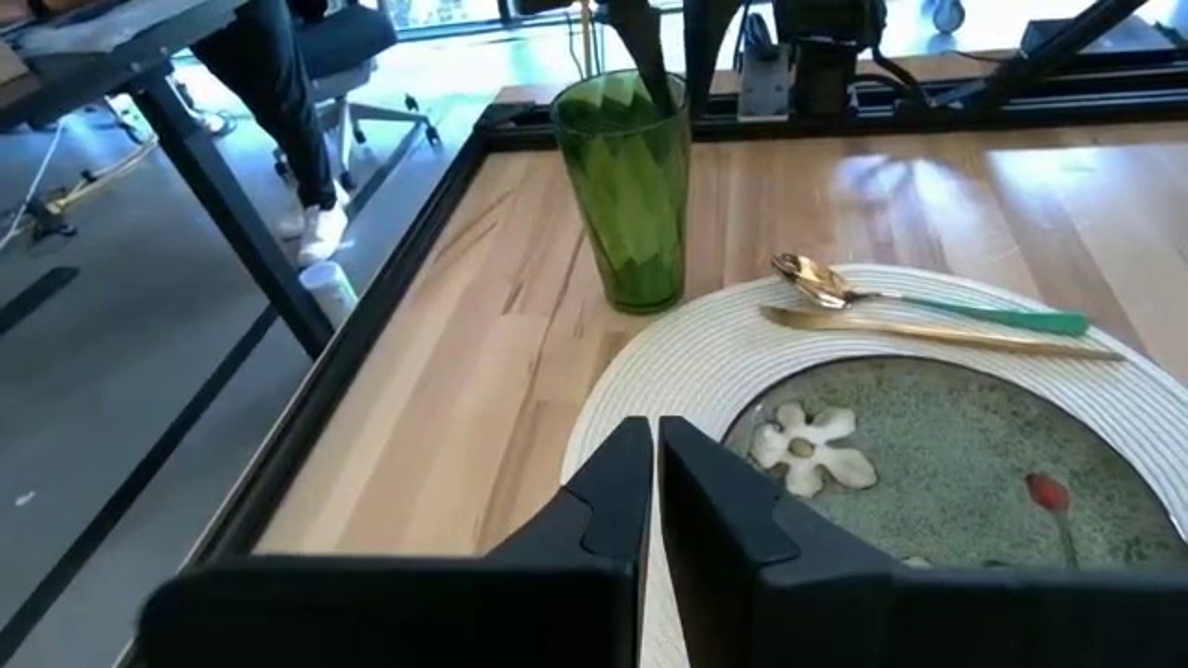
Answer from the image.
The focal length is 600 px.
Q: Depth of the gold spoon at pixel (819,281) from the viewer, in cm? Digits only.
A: 42.6
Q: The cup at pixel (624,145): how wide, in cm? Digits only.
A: 7.2
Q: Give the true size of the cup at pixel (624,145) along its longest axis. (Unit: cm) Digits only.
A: 16.9
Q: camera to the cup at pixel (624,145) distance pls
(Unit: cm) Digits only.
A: 35.5
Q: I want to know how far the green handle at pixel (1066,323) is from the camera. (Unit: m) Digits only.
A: 0.388
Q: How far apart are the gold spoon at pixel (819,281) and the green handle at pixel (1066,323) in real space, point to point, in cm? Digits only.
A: 15.6
